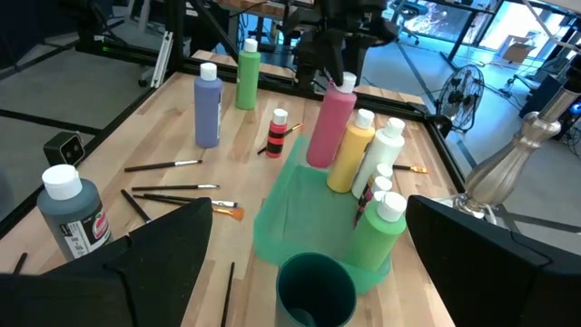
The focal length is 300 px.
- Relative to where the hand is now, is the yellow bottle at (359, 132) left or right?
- Right.
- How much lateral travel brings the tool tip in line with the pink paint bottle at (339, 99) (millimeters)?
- Right by 65 millimeters.
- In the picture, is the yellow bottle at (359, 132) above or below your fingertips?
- Above.
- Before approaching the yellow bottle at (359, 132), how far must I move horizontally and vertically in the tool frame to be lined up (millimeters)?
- Right by 103 millimeters, down by 68 millimeters.
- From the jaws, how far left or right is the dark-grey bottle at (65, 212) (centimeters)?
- Left by 22.2 centimeters.
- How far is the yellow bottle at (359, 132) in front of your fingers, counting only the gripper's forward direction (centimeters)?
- 36.4 centimeters.
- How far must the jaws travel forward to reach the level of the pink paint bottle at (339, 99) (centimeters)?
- 35.0 centimeters.
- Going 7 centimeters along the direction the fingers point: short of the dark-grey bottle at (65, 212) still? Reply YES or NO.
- YES.
